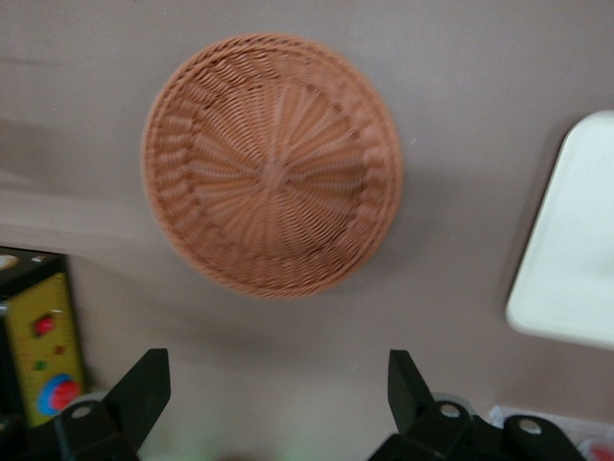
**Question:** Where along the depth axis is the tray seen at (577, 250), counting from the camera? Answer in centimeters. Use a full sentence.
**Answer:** Judging by eye, the tray seen at (577, 250) is 43.7 cm from the camera.

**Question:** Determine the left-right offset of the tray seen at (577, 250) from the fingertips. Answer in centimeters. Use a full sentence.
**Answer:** The horizontal offset in the image from the tool tip to the tray seen at (577, 250) is 33.0 cm to the right.

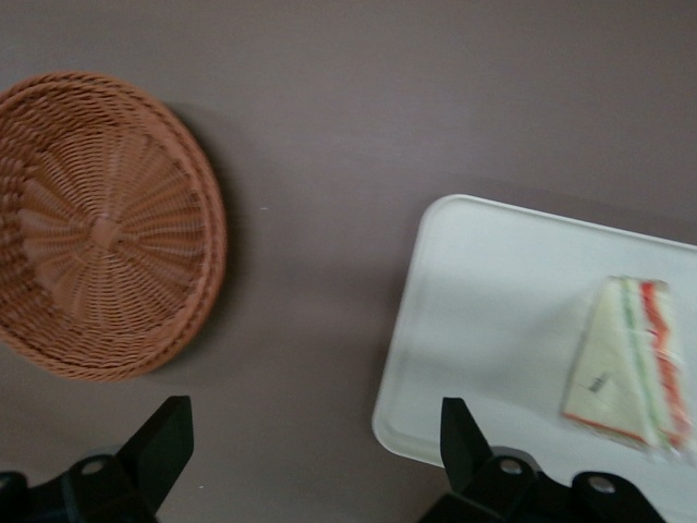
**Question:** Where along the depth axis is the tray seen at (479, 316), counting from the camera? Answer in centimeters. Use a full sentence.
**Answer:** Judging by eye, the tray seen at (479, 316) is 40.0 cm from the camera.

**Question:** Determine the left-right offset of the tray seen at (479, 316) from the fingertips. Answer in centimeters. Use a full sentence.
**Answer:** The horizontal offset in the image from the tool tip to the tray seen at (479, 316) is 13.5 cm to the right.

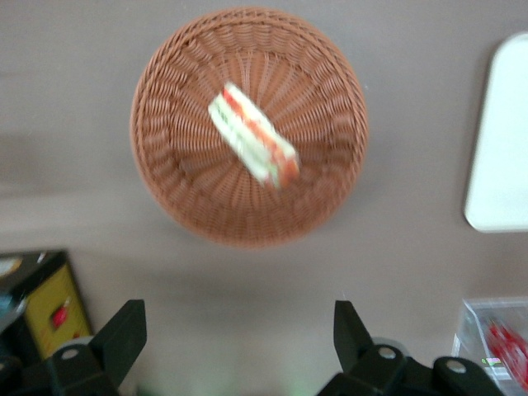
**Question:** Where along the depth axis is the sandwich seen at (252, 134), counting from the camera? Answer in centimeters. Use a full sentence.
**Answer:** Judging by eye, the sandwich seen at (252, 134) is 35.3 cm from the camera.

